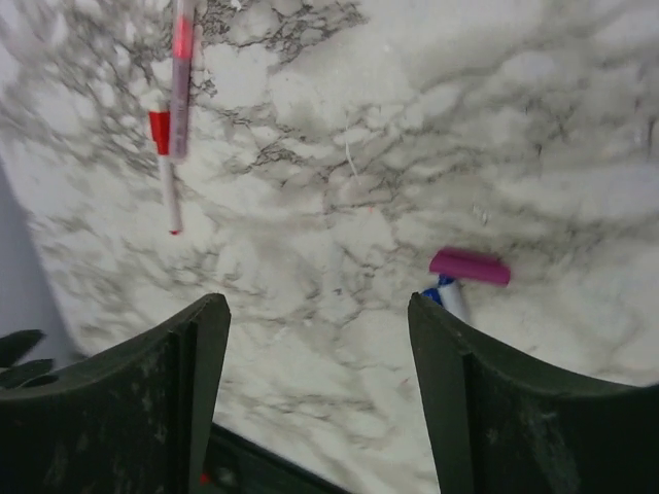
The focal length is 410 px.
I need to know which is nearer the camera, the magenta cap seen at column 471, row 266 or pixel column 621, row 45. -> Looking at the magenta cap seen at column 471, row 266 and pixel column 621, row 45, the camera sits closer to pixel column 621, row 45.
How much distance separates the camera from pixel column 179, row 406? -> The range from the camera to pixel column 179, row 406 is 10.0 centimeters.
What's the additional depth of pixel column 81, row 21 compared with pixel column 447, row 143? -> The front-to-back separation from pixel column 447, row 143 back to pixel column 81, row 21 is 12.3 centimeters.
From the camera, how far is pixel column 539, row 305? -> From the viewpoint of this photo, pixel column 539, row 305 is 21.1 centimeters away.
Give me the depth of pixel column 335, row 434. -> Along the camera's viewing axis, pixel column 335, row 434 is 34.8 centimeters out.
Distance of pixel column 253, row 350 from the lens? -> Pixel column 253, row 350 lies at roughly 36.7 centimeters from the camera.
